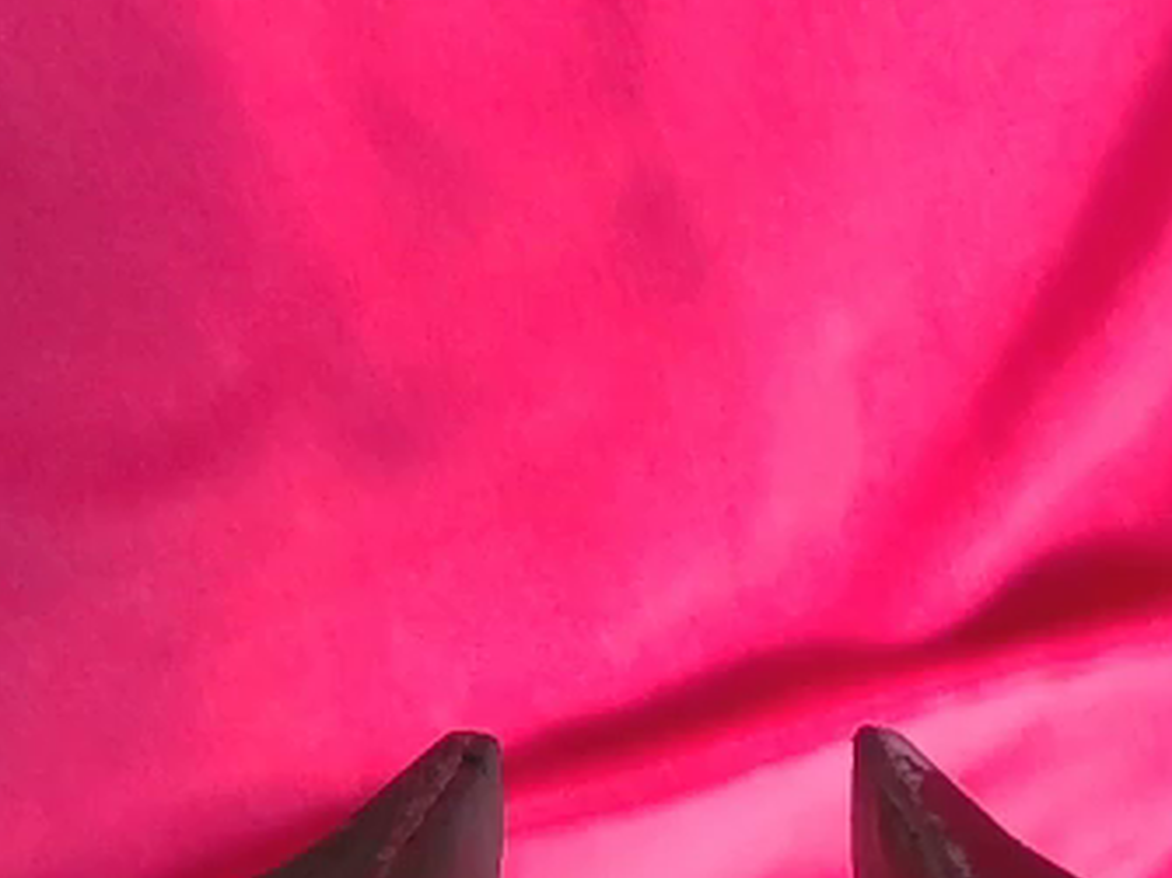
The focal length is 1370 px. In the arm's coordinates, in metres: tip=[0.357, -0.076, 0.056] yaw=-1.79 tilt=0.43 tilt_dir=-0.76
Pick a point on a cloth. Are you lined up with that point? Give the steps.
Cloth: pixel (229, 274)
Where the gripper would land: (610, 605)
Gap right in the picture: about -0.040 m
Gap up in the picture: about 0.048 m
Picture right, in the arm's axes = (cos(yaw), sin(yaw)) = (cos(-1.79), sin(-1.79)) = (-0.217, -0.976)
Picture up, in the arm's axes = (-sin(yaw), cos(yaw)) = (0.976, -0.217)
Move = gap right * picture right + gap up * picture up = -0.040 * (-0.217, -0.976) + 0.048 * (0.976, -0.217) = (0.056, 0.029) m
New position = tip + move = (0.357, -0.076) + (0.056, 0.029) = (0.413, -0.047) m
Length of the move = sqrt(0.056^2 + 0.029^2) = 0.063 m
Lined up (within 0.02 m)? 0.063 >= 0.02, so no
